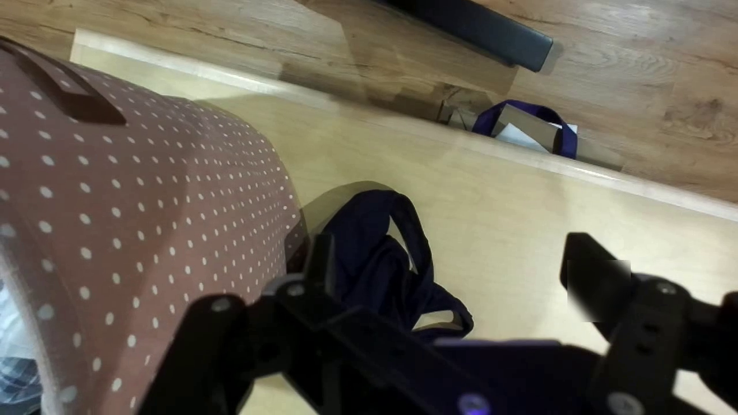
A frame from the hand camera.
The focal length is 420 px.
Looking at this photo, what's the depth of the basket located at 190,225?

~24.7 cm

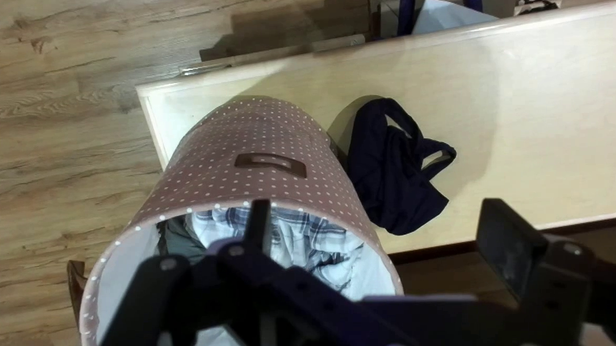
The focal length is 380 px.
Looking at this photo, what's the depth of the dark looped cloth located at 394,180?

~75.6 cm

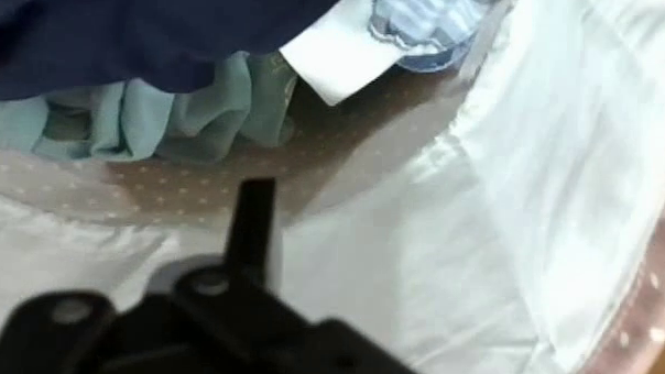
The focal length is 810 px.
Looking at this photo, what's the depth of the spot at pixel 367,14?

~38.9 cm

